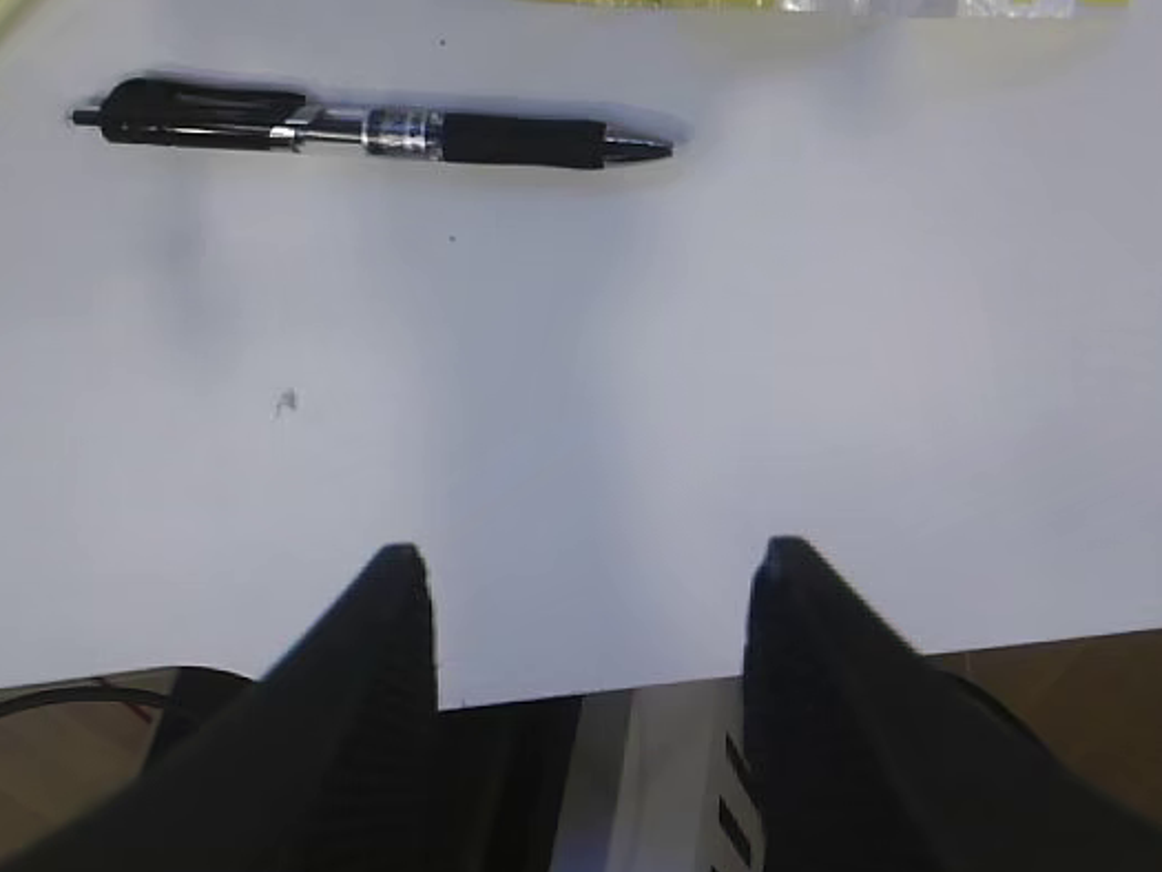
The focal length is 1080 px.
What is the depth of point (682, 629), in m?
0.29
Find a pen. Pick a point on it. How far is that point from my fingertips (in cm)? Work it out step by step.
Where the fingertips would meet: at (582, 573), depth ≈ 12.1 cm
Pen: at (162, 111), depth ≈ 26.2 cm
Ahead = object depth - fingertip depth = 26.2 - 12.1 = 14.1 cm
Right of the fingertips ≈ -10.2 cm
Down from the fingertips ≈ -8.2 cm
Total distance = √(ahead² + right² + down²) = √(14.1² + (-10.2)² + (-8.2)²) = 19.2 cm
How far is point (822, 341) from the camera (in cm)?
26.6
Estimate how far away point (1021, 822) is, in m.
0.07
